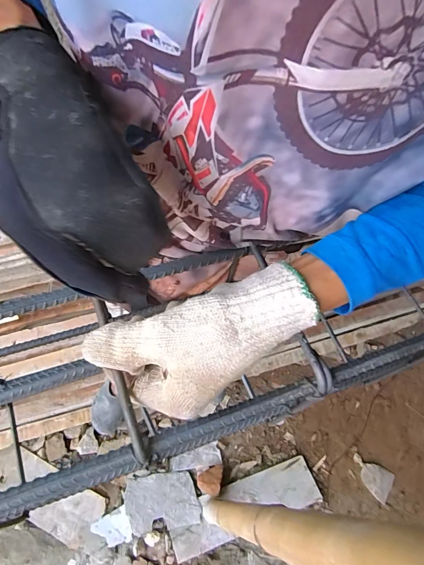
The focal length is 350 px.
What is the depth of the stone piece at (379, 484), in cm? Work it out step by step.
Edge pixels: (360, 473), (393, 485)
Real size ~ 12.8 cm
Size in the image = sqrt((393 - 360)**2 + (485 - 473)**2) = 35 px
Depth = focal length * real size / size in the image = 350 * 12.8 / 35 = 128.0 cm
